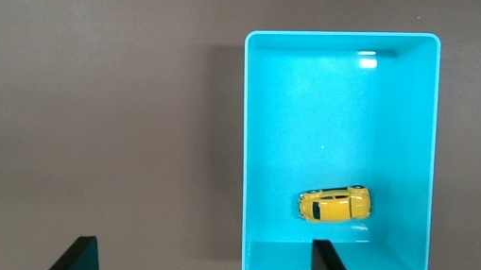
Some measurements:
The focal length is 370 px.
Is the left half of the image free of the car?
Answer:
yes
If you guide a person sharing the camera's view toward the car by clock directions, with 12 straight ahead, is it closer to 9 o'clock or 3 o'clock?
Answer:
3 o'clock
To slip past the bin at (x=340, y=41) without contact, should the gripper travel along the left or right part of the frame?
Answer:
left
